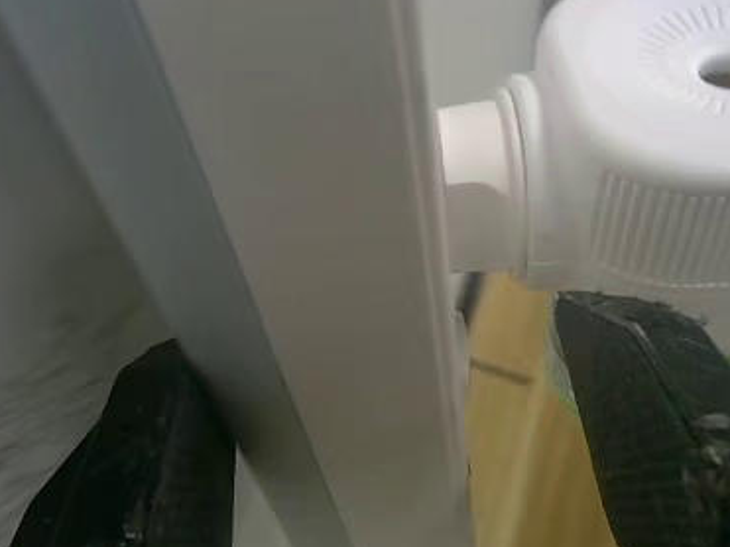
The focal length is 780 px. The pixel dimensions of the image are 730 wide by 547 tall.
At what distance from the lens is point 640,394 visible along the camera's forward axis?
0.243ft

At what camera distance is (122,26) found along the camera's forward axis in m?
0.058

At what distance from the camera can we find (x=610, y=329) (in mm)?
82

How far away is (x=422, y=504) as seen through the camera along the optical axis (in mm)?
101

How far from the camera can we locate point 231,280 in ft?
0.237

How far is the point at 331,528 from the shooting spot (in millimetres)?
104

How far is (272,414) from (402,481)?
2.1 cm

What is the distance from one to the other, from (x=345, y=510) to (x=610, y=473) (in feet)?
0.116

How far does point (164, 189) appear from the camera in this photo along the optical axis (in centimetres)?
6.7

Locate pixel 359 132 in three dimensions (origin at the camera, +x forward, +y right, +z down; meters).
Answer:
(0.064, -0.001, -0.012)

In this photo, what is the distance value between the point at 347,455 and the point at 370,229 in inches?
1.31

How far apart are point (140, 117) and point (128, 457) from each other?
0.100 ft

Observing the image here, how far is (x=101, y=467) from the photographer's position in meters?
0.069

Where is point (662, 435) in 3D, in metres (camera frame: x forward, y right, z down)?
(0.070, 0.027, 0.015)

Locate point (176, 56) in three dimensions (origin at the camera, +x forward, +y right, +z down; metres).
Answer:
(0.059, -0.015, -0.017)

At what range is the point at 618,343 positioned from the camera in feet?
0.262
